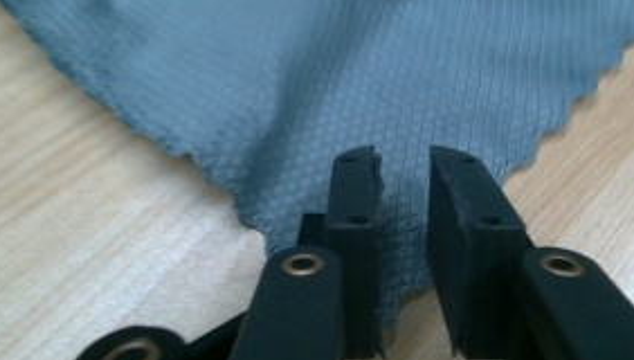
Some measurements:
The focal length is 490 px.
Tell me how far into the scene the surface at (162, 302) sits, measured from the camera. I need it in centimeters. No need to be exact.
11
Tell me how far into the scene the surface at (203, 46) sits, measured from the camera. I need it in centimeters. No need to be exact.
13
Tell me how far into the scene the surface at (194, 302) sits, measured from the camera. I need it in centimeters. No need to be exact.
11
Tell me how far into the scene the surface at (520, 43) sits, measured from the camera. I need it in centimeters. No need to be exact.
12
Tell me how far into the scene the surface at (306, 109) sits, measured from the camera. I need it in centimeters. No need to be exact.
11
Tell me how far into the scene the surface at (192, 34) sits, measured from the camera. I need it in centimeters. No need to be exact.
13
